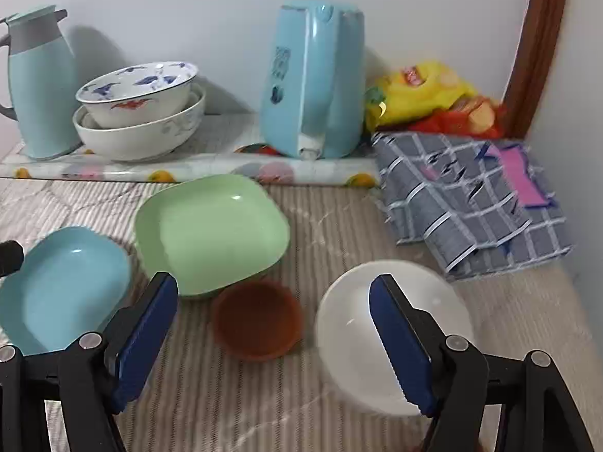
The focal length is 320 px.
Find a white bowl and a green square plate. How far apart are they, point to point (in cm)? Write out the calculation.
White bowl: at (119, 100), depth ≈ 33.1 cm
Green square plate: at (217, 231), depth ≈ 33.5 cm
Offset across the image ≈ 19.2 cm
Depth offset = 33.5 - 33.1 = 0.4 cm
Straight-line distance = √(offset across the image² + depth offset²) = √(19.2² + 0.4²) = 19.2 cm
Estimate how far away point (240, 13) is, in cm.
43.6
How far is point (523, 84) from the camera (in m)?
0.450
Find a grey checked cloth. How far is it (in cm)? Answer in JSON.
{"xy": [449, 198], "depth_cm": 30.3}
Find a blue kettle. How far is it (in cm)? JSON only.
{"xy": [314, 94], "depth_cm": 30.8}
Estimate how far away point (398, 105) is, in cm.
42.4
